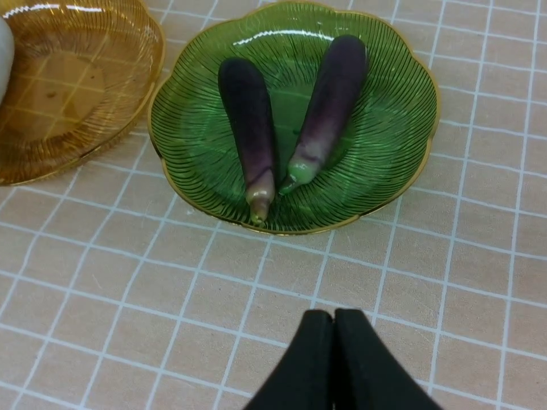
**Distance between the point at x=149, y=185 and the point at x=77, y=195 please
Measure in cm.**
6.4 centimetres

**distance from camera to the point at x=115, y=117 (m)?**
0.506 metres

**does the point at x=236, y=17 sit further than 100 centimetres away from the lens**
No

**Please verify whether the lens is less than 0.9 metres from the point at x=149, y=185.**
Yes

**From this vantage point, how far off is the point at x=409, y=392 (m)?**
0.079 metres

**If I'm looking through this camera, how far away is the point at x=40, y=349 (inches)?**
16.3 inches

